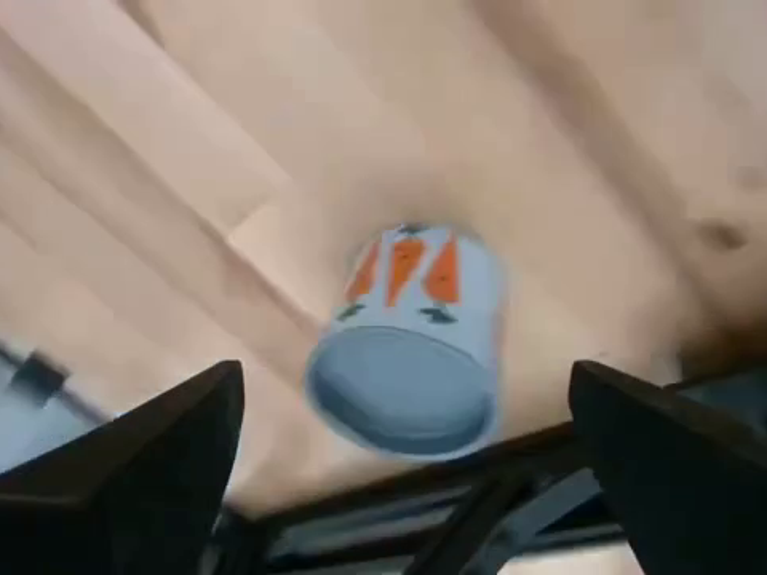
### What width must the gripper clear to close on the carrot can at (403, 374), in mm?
approx. 53 mm

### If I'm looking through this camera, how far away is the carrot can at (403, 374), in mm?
approx. 165 mm

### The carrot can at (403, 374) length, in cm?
approx. 8.1 cm

